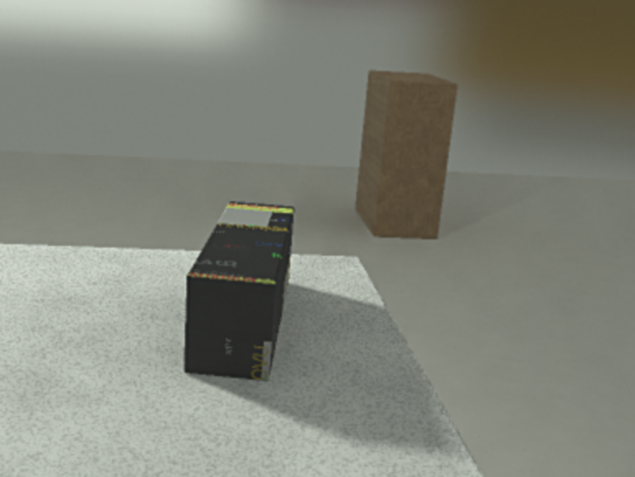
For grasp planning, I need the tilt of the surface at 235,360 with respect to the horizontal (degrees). 90
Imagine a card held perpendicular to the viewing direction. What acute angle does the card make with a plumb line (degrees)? 17
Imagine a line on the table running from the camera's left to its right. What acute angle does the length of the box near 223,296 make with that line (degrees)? 88
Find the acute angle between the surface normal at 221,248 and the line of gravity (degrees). 0
